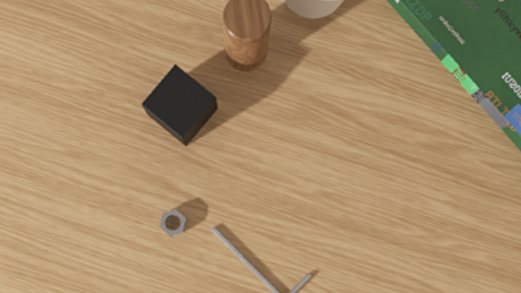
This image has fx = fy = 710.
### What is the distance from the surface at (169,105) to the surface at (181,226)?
~9.7cm

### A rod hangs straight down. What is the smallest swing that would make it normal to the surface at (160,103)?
~0°

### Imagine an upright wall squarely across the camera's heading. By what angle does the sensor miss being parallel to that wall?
~80°

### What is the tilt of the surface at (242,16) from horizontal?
~0°

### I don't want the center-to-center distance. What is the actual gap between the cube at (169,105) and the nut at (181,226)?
~5.3cm

